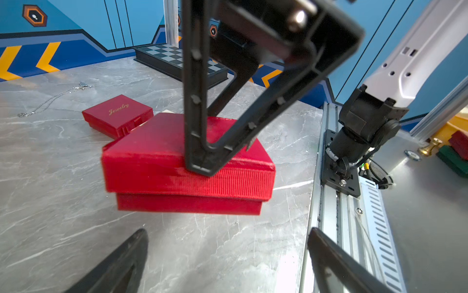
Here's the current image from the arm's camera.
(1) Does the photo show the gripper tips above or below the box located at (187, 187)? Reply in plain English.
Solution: The gripper tips appear below the box located at (187, 187) in the photo.
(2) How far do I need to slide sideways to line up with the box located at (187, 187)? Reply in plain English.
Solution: Close to 0.021 meters left.
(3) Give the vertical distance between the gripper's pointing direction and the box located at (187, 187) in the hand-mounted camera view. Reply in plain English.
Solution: That's 0.032 meters up, gripper frame.
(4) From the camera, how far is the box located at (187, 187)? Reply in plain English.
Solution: Somewhere near 0.083 meters.
